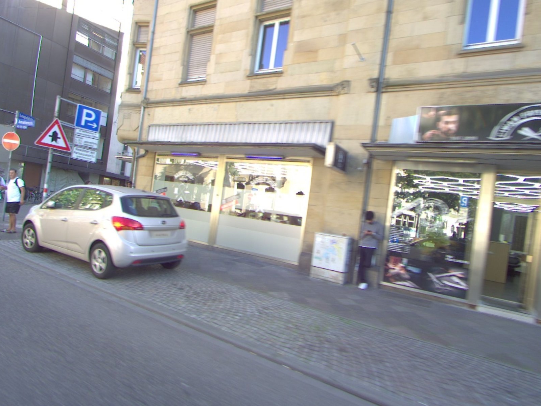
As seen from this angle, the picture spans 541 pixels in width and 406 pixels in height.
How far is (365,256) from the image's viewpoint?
24.3 feet

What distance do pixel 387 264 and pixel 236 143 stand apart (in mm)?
5248

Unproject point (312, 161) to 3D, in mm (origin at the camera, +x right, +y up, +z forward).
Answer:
(1082, 1021, 8621)

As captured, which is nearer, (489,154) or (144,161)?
(489,154)

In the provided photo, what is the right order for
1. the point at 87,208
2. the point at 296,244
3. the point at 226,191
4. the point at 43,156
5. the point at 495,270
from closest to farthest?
the point at 87,208 < the point at 296,244 < the point at 226,191 < the point at 495,270 < the point at 43,156

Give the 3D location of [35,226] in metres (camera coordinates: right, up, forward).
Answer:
(-4.97, -0.47, 7.01)

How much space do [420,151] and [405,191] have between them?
6.56 m

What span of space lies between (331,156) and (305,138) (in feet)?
5.65

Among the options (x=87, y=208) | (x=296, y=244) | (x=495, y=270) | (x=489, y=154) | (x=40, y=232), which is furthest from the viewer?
(x=495, y=270)

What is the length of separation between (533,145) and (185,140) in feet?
29.2

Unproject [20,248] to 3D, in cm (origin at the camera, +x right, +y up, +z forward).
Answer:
(-561, -98, 744)

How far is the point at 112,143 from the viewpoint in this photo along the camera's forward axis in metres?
35.1

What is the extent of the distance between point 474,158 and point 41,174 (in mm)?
31302

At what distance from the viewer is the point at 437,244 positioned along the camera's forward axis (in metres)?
7.19

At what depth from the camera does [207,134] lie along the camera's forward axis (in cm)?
1040

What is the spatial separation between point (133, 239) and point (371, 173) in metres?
5.31

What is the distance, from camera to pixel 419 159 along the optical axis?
6.82 metres

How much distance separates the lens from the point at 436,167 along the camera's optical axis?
7160mm

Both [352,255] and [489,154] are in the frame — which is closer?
[489,154]

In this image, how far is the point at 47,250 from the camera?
757 centimetres

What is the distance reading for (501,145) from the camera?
5.69 metres

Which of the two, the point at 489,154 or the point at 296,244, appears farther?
the point at 296,244

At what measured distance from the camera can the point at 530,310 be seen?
6547 mm
